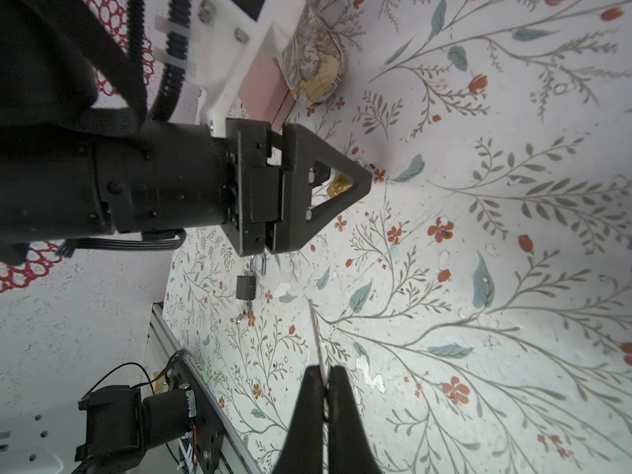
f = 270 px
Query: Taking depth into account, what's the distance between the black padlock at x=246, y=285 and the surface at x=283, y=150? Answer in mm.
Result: 231 millimetres
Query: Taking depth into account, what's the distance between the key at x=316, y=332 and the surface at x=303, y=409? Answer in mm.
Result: 177 millimetres
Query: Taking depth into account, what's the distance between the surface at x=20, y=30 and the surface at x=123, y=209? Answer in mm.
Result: 63 millimetres
